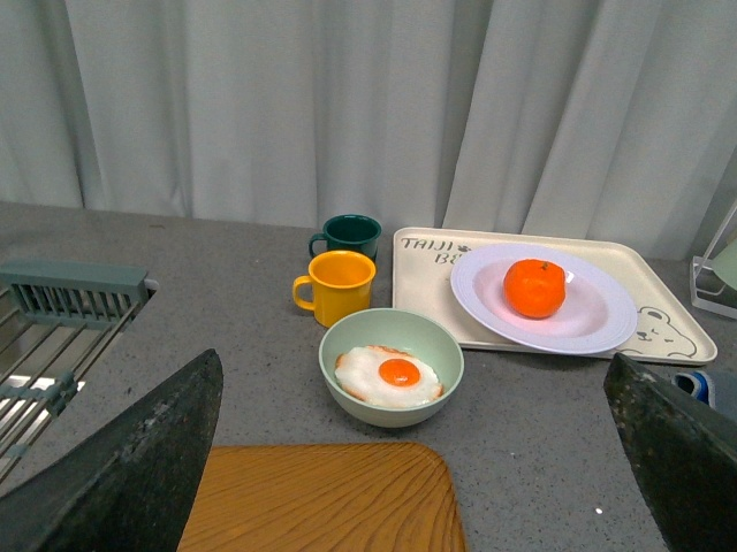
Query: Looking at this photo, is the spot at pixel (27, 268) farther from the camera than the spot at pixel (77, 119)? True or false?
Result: false
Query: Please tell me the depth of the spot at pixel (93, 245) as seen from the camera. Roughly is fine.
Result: About 69 cm from the camera.
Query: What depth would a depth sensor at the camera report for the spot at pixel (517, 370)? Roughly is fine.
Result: About 50 cm from the camera.
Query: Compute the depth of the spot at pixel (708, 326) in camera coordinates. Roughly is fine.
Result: Roughly 60 cm.
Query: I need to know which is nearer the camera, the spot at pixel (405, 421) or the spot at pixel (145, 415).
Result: That's the spot at pixel (145, 415).
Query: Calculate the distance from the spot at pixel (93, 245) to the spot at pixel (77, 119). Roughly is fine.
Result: That's roughly 20 cm.
